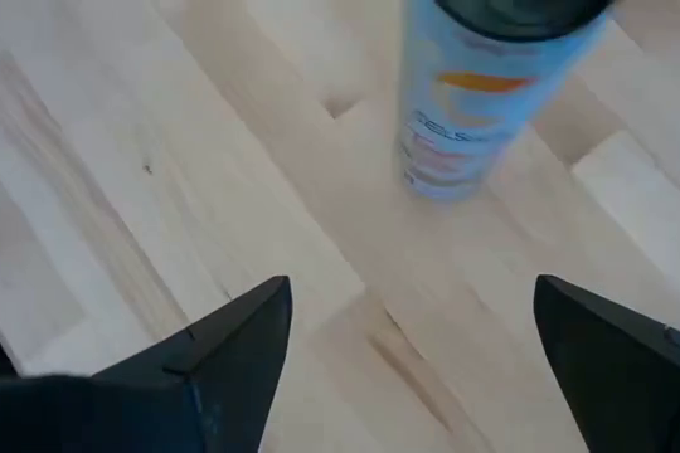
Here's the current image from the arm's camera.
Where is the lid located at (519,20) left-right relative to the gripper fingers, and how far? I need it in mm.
right: 21 mm
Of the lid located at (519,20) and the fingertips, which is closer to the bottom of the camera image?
the fingertips
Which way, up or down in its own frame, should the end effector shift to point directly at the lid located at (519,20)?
up
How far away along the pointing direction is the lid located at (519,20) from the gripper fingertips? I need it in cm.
about 1.1 cm
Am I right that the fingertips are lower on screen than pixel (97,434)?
no
